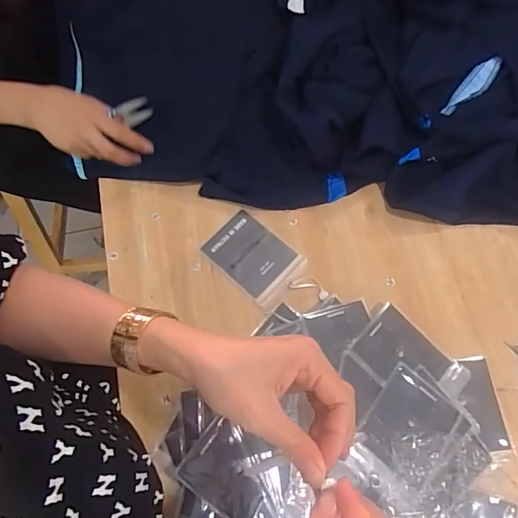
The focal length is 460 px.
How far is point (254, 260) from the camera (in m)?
0.584
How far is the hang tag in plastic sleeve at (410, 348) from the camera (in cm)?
52.7
